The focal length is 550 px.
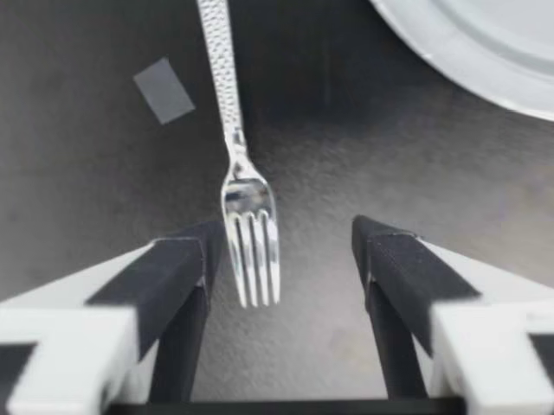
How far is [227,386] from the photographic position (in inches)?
11.81

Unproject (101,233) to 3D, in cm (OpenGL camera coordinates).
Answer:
(-9.9, -1.5, -28.3)

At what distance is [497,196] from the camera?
275 millimetres

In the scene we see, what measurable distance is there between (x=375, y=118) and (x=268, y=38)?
0.064 metres

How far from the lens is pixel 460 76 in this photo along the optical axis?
0.823ft

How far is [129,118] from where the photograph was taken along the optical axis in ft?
0.892

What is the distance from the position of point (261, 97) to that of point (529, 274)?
0.163 metres

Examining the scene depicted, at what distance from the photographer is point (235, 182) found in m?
0.273

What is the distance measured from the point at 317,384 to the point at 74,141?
0.179 metres

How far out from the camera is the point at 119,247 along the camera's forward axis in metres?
0.285

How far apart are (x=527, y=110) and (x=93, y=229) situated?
0.719ft

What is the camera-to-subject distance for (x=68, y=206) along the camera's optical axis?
281mm

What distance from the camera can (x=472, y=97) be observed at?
0.872 ft

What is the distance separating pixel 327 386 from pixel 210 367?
2.51 inches

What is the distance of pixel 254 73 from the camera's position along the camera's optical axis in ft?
0.874

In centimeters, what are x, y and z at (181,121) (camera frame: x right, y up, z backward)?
(-5.5, 4.1, -27.1)

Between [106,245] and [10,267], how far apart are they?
5.3 cm

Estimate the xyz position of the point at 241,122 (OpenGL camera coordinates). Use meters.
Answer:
(-0.025, 0.040, -0.268)
